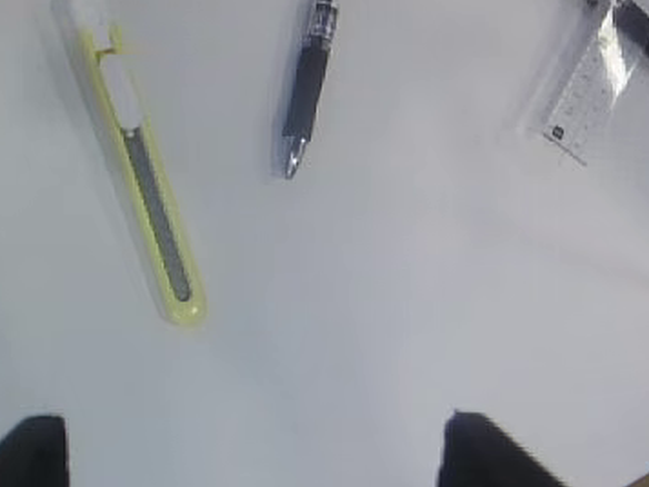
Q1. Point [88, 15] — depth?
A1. 12.7 inches

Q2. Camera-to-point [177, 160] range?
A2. 13.3 inches

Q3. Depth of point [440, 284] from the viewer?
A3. 14.9 inches

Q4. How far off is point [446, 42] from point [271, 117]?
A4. 3.5 inches

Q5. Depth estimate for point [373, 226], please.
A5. 14.5 inches

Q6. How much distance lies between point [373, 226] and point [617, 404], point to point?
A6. 5.3 inches

